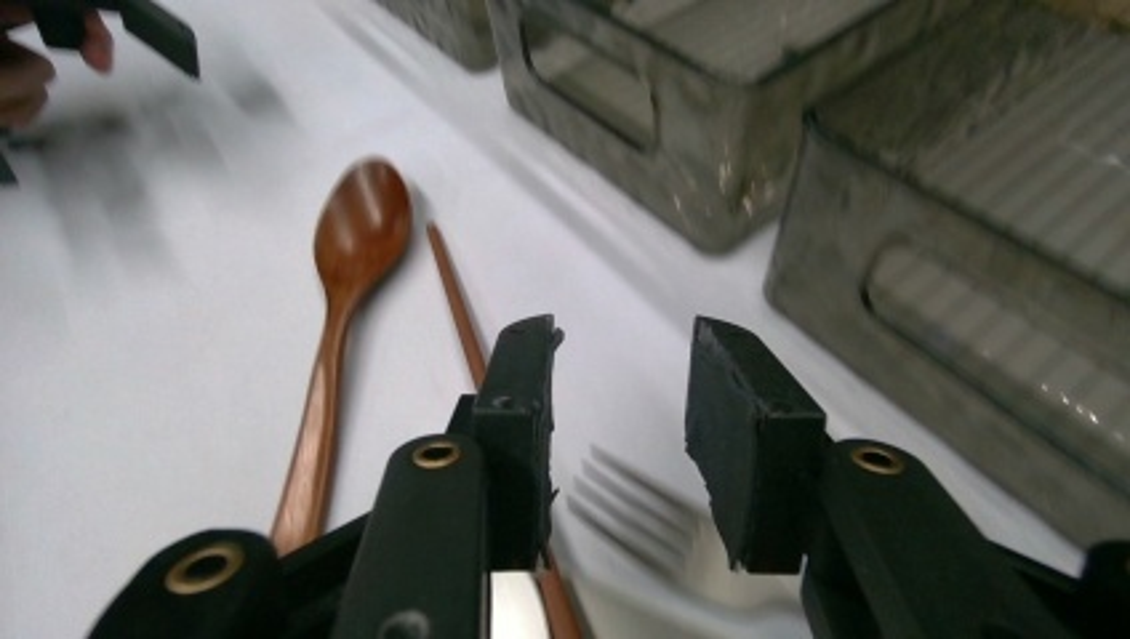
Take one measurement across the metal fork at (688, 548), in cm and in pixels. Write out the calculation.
Actual size ~ 6.5 cm
Endpoints: (576, 478), (777, 605)
Size in the image = sqrt((777 - 576)**2 + (605 - 478)**2) = 238 px
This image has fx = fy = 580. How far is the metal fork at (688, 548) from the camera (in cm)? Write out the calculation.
Depth = focal length * actual size / size in the image = 580 * 6.5 / 238 = 15.8 cm
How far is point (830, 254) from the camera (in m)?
0.167
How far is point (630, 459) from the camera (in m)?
0.183
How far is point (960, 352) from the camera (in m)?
0.189
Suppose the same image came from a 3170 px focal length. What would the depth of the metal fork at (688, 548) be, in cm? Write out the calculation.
Depth = focal length * actual size / size in the image = 3170 * 6.5 / 238 = 86.6 cm
